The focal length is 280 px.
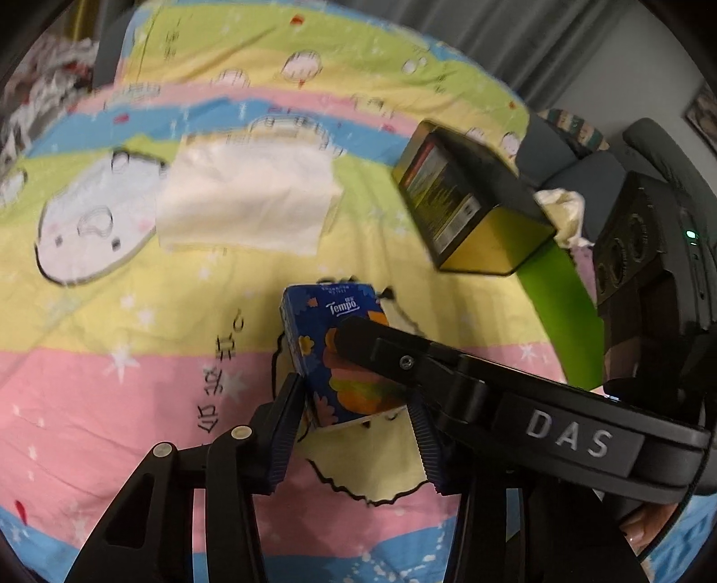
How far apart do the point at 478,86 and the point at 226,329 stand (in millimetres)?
705

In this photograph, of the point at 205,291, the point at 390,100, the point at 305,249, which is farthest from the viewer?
the point at 390,100

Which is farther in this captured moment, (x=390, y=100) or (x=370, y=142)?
(x=390, y=100)

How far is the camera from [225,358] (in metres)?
0.14

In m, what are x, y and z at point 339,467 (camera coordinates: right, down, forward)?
(-0.010, 0.092, 0.125)

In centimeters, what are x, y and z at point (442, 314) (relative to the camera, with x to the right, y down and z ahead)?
(7.0, 1.9, 22.4)

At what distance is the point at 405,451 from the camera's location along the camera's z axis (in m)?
0.15

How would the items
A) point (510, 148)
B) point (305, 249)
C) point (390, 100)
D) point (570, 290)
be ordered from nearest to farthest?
point (305, 249) < point (570, 290) < point (390, 100) < point (510, 148)

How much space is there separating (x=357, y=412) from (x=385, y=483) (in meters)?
0.07

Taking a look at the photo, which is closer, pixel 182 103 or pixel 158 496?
pixel 158 496

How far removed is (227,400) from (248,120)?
0.33 meters

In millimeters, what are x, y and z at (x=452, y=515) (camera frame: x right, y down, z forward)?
(61, 141, 127)

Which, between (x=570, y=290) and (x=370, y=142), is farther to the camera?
(x=370, y=142)

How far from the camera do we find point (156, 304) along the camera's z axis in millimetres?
143

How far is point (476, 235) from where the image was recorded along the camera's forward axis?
8.38 inches

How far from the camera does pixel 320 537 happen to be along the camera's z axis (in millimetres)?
98

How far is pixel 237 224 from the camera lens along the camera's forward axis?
6.72 inches

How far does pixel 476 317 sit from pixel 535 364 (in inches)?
3.44

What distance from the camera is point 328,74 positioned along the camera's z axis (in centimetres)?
41.5

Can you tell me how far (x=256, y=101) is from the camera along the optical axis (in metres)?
0.31

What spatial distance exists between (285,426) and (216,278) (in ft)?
0.41

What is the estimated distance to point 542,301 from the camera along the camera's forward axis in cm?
27.6

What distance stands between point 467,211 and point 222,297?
193 mm
